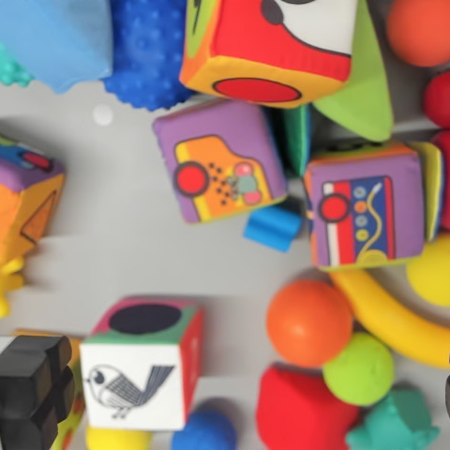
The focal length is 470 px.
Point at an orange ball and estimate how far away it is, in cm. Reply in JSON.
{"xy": [308, 322], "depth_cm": 37.4}
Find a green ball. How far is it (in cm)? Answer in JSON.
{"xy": [359, 368], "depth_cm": 39.7}
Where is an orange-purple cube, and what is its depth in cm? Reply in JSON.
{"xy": [2, 192], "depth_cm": 35.0}
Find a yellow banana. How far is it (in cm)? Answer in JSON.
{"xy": [405, 323], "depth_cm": 40.6}
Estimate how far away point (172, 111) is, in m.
0.393
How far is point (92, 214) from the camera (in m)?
0.424
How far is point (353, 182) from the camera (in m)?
0.328
